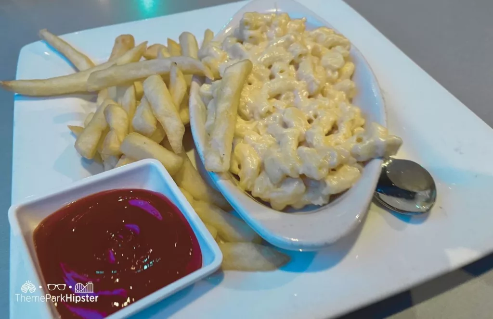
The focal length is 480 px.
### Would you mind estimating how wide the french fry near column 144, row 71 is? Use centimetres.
Close to 1.1 cm.

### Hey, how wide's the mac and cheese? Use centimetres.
Looks like 9.4 cm.

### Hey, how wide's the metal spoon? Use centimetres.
Close to 3.8 cm.

